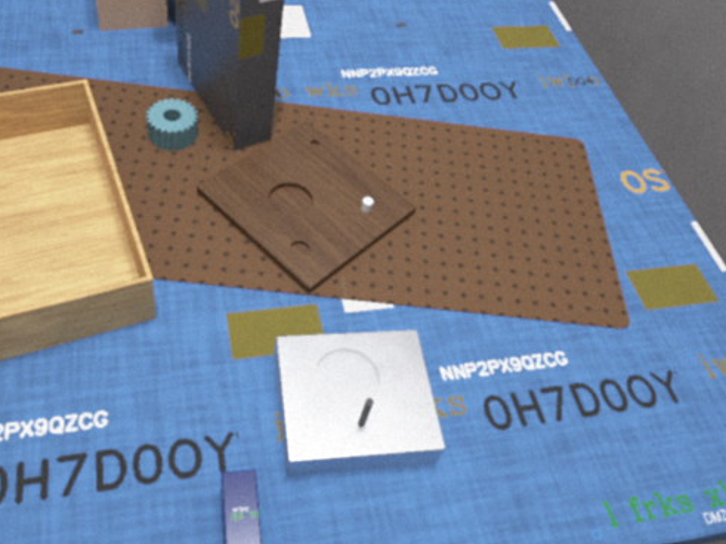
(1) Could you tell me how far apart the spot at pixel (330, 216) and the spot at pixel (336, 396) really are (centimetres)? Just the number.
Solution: 15.9
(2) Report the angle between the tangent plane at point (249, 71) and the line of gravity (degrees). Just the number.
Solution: 0
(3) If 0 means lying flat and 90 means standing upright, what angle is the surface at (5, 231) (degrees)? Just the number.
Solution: 0
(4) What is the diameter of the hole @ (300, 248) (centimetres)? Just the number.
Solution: 1.5
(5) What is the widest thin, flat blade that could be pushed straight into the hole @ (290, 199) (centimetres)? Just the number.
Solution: 3.6
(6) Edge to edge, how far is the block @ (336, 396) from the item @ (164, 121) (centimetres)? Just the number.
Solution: 20.4
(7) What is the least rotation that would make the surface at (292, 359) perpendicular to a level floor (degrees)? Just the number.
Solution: 90
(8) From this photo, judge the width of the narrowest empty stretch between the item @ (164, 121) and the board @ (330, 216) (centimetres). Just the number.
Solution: 4.3
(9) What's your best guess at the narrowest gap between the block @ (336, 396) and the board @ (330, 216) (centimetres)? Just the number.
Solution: 4.7
